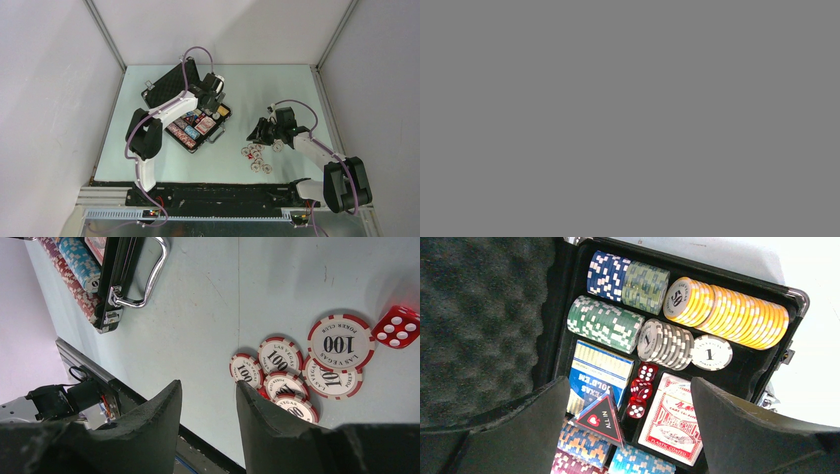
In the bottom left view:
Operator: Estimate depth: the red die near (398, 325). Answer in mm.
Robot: Approx. 113 millimetres.
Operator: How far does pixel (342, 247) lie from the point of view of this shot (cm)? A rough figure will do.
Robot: Approx. 13 centimetres.
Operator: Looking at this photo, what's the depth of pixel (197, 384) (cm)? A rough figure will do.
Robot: Approx. 28 centimetres.
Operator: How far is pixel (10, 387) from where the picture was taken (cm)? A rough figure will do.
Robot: Approx. 67 centimetres.
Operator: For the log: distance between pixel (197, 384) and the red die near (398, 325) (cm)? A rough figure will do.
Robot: Approx. 21 centimetres.
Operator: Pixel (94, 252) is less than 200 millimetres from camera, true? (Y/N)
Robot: N.
